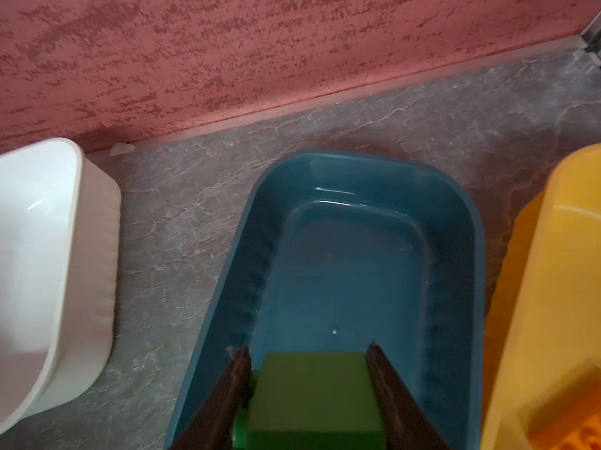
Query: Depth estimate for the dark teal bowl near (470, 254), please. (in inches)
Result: 6 in
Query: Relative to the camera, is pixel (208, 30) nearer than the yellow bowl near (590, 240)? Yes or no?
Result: no
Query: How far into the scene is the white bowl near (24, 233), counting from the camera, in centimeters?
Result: 31 cm
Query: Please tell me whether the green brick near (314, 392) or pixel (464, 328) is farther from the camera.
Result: pixel (464, 328)
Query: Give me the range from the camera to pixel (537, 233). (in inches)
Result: 6 in
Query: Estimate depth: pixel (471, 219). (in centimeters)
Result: 16 cm
